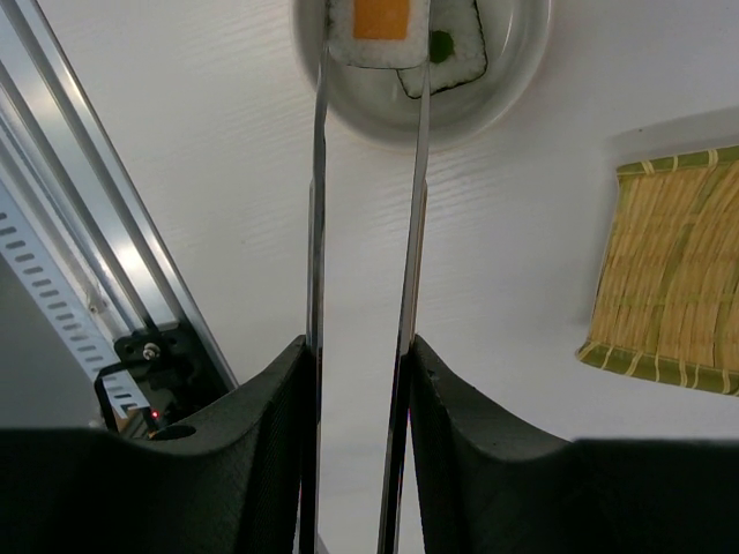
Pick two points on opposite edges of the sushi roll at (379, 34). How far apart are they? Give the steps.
Actual size ≈ 3.8 cm
Edges: (328, 34), (427, 34)
Apparent size = 427 − 328 = 99 px
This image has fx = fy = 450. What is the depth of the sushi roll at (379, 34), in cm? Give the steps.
Distance = focal length × actual size / apparent size = 450 × 3.8 / 99 = 17.3 cm
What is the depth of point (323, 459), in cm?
41.2
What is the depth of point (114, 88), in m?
0.271
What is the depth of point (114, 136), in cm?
28.6
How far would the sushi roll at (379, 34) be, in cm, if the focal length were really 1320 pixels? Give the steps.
Distance = focal length × actual size / apparent size = 1320 × 3.8 / 99 = 50.7 cm
